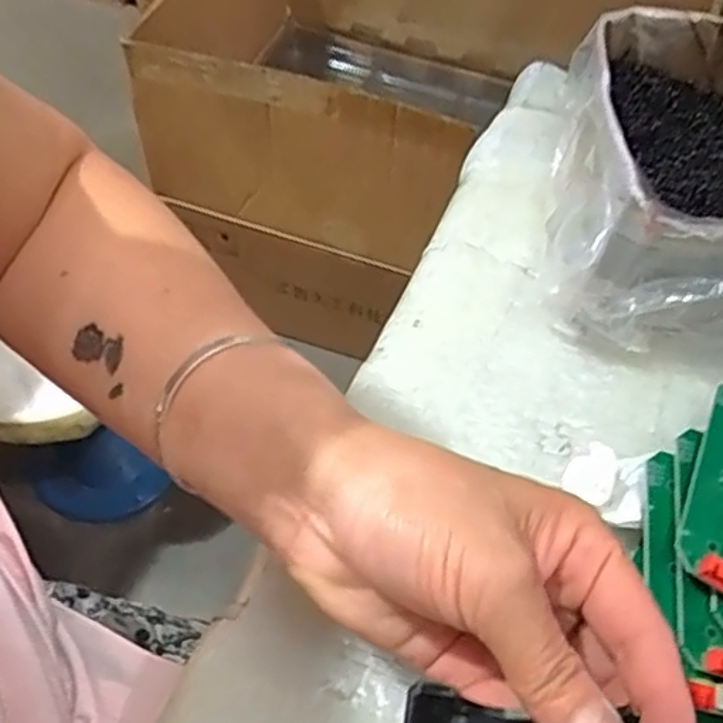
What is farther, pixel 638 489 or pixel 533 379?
pixel 533 379

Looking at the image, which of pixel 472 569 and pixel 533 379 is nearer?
pixel 472 569

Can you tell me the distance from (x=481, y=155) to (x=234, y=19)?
4.464 feet

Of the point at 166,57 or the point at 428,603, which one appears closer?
the point at 428,603

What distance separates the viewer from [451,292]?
0.380 m

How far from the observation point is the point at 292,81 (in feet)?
3.372

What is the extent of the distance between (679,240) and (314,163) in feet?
2.743

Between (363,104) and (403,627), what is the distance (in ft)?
2.851

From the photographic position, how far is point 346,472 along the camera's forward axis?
0.704 ft

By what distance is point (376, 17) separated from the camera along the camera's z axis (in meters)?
1.440

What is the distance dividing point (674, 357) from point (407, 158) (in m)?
0.727

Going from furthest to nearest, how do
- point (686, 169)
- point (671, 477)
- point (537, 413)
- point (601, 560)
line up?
1. point (686, 169)
2. point (537, 413)
3. point (671, 477)
4. point (601, 560)

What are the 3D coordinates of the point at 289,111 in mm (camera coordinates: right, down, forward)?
(-89, -312, 1053)

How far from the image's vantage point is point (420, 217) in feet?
3.521

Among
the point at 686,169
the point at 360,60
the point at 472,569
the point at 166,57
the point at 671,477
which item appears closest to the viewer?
the point at 472,569

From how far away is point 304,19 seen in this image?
1.495 m

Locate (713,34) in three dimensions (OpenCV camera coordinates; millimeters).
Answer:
(162, -148, 374)

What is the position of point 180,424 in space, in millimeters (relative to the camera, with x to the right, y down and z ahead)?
(-57, 20, 253)

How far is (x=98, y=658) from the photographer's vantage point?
0.375 meters

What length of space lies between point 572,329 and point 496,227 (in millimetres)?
71

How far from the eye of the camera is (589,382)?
34.7 cm

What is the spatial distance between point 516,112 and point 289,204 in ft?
2.389

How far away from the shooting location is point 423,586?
0.199 metres
